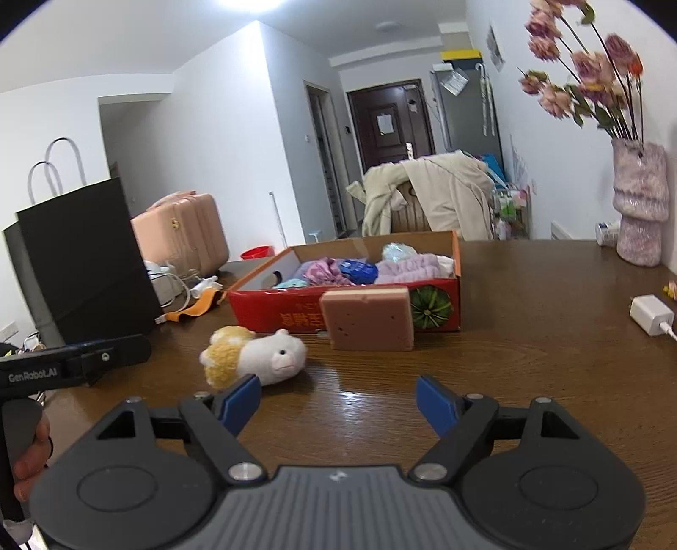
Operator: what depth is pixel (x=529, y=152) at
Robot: 145.0 cm
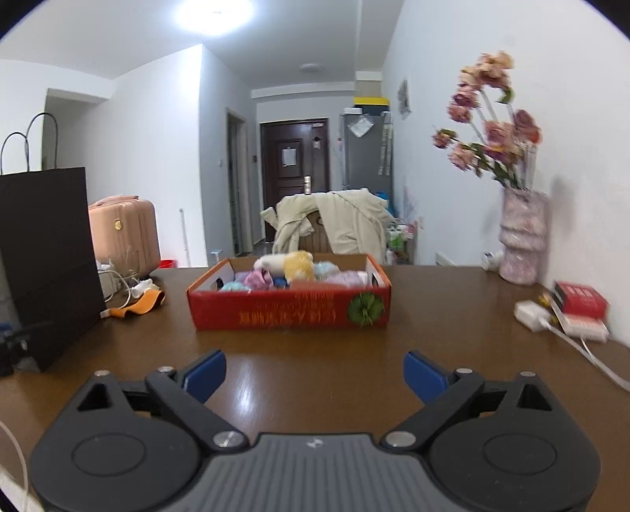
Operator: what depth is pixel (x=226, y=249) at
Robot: 356.4 cm
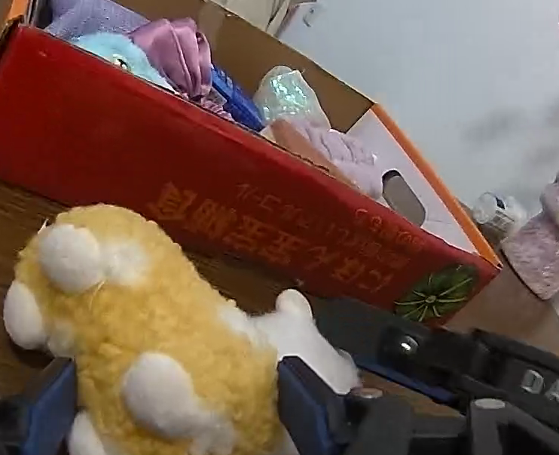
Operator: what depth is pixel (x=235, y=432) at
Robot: 13.5 cm
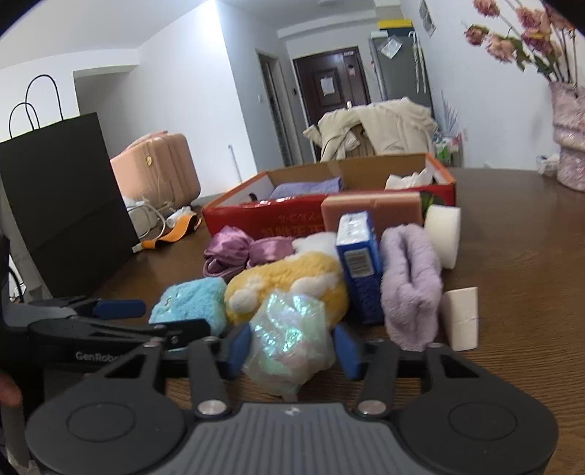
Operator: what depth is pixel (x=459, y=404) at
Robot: 5.1 cm
